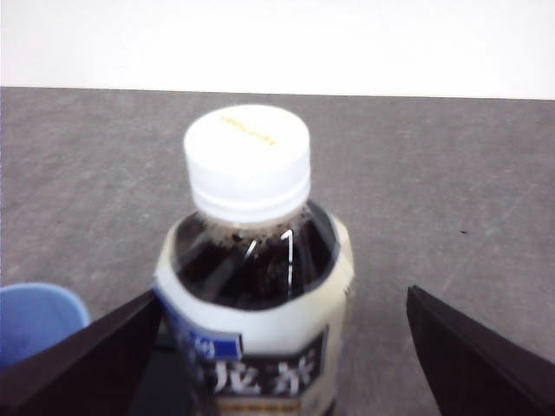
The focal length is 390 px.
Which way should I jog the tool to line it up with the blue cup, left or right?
left
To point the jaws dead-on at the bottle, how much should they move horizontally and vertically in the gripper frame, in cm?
0.9 left, then 2.0 up
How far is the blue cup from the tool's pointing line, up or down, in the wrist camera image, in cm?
4.5 down
